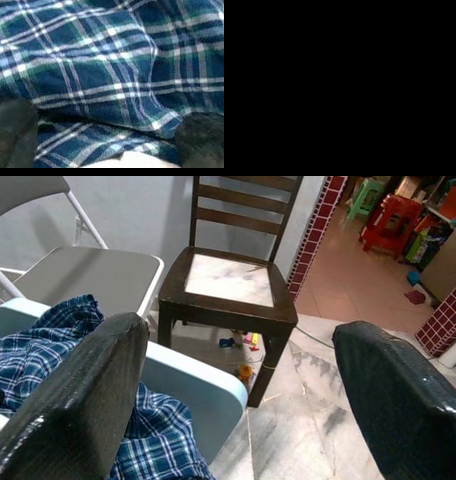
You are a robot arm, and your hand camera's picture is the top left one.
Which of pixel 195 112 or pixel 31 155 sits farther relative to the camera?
pixel 195 112

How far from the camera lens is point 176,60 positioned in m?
0.12

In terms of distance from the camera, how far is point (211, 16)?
11.5 centimetres

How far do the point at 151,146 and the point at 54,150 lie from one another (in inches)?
1.28

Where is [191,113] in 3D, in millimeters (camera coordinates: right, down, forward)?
(27, 10, 110)

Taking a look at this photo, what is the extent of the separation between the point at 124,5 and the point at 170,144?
0.06 m

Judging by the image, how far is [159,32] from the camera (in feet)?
0.39

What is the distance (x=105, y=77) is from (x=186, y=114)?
3.2 centimetres

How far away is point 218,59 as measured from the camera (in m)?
0.11

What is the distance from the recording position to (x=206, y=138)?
89mm

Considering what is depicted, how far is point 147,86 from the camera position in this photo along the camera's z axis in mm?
112

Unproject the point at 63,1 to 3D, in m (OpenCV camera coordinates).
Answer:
(-0.019, -0.032, 0.123)

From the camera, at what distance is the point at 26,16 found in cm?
11.6

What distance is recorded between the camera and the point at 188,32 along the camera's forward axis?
117mm

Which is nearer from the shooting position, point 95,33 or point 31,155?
point 31,155

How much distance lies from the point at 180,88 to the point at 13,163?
0.223 ft

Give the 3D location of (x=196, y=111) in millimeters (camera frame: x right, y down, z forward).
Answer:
(30, 10, 114)

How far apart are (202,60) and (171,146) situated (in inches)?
1.26

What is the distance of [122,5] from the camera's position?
0.410 feet

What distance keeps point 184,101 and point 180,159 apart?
0.02 meters
